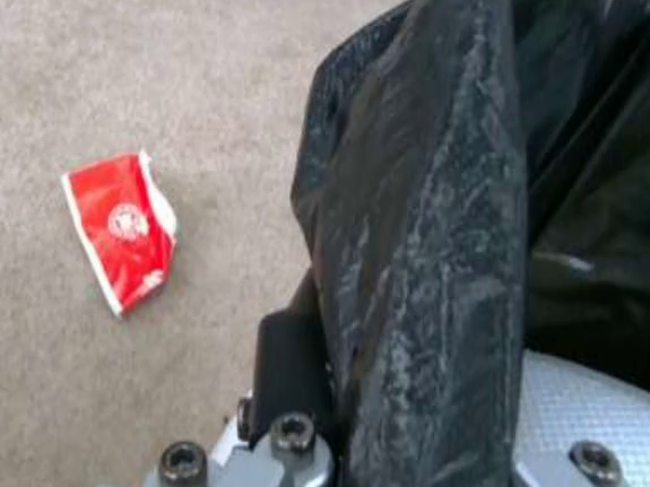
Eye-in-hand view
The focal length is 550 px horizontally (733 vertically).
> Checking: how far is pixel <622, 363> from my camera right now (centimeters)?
21.1 cm.
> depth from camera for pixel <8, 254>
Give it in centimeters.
56.4 cm.
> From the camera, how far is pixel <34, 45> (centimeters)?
78.2 cm.
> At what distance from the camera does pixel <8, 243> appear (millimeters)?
572 mm.
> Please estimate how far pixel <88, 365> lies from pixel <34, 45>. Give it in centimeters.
43.9 cm.
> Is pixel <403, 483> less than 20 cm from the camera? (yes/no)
Yes.
